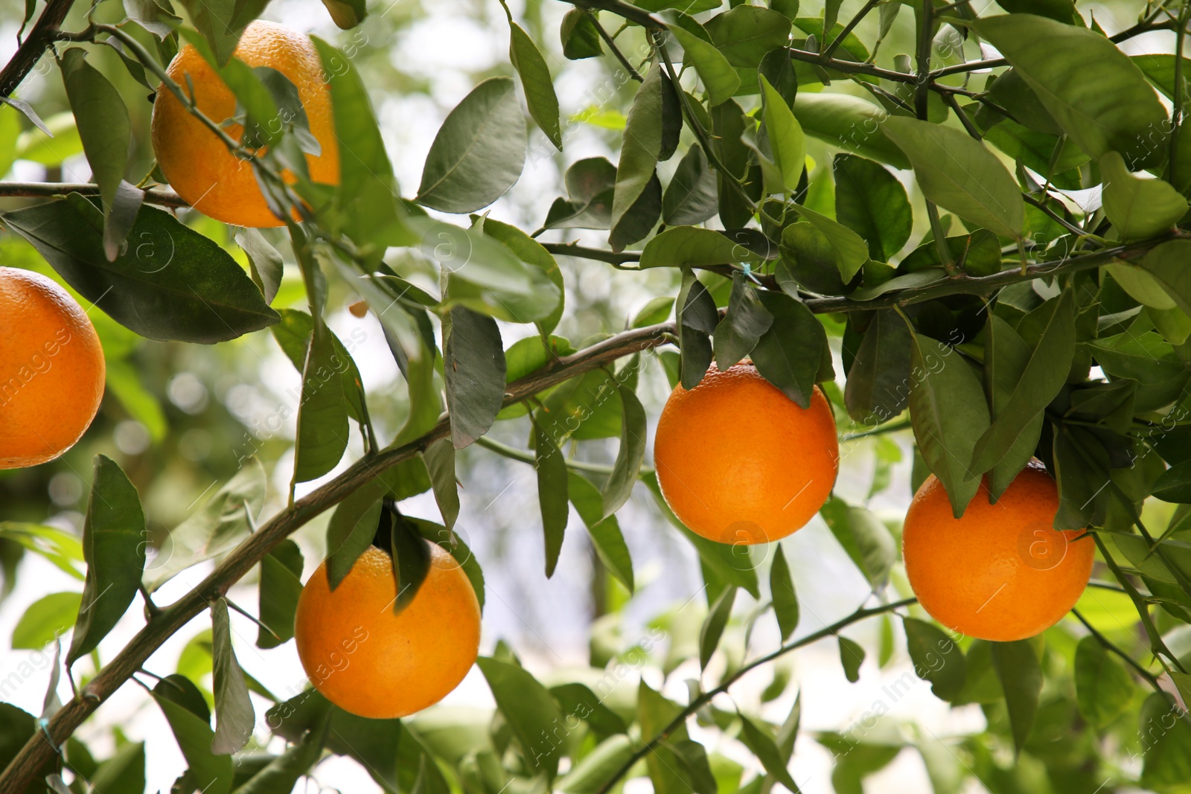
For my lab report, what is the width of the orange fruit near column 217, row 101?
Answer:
Close to 3.2 inches.
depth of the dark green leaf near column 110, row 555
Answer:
20.3 inches.
